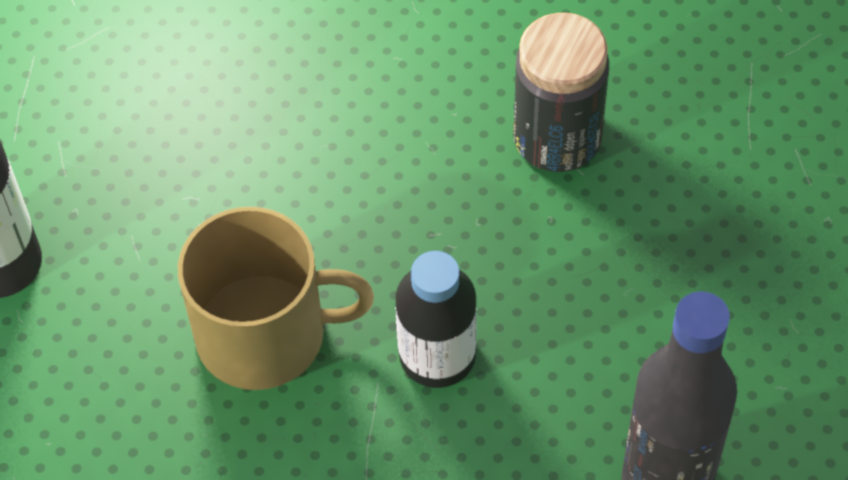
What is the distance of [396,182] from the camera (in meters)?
1.44

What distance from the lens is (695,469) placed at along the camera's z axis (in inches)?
48.55

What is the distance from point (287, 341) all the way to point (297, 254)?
6.5 cm

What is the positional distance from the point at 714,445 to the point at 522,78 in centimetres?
29.9

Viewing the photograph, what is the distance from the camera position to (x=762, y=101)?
146.6cm

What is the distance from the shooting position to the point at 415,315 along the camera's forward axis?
4.215 feet

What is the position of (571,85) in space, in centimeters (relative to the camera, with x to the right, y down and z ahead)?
(9.8, -10.3, 134.3)

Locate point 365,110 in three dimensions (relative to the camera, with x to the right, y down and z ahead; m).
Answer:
(-0.043, -0.095, 1.469)

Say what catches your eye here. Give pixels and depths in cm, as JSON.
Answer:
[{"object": "mug", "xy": [255, 285], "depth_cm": 139.4}, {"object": "bottle", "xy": [436, 321], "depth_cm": 128.3}]

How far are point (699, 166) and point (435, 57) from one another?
212 millimetres

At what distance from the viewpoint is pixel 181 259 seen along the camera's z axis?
4.274ft

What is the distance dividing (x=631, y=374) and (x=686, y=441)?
0.17 meters

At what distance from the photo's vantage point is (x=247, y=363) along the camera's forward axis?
1.32 meters

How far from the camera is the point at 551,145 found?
1404 mm

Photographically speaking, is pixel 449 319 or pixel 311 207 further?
pixel 311 207

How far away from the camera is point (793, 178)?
4.701 ft

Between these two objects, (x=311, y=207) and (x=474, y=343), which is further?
(x=311, y=207)
